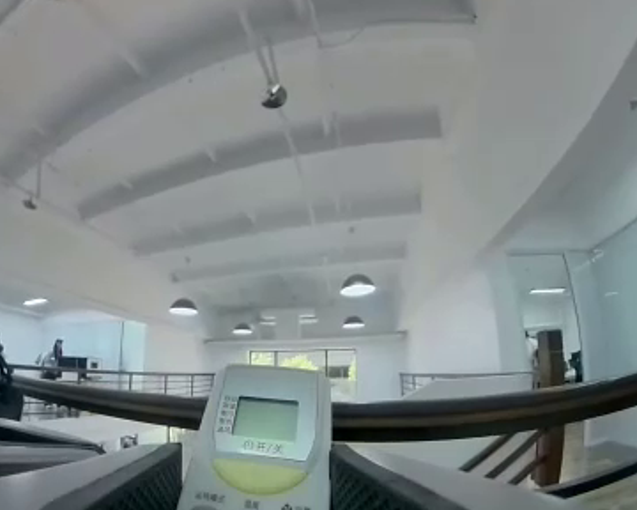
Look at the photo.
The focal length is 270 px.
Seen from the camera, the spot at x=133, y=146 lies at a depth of 9.1 feet.
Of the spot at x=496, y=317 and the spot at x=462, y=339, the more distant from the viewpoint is the spot at x=462, y=339.
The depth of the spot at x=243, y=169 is 10.9 feet.
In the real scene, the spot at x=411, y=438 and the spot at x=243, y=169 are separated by 11.2 feet, point to point.
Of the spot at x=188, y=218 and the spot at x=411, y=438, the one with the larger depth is the spot at x=188, y=218.
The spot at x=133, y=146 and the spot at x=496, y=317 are 15.0 feet apart.
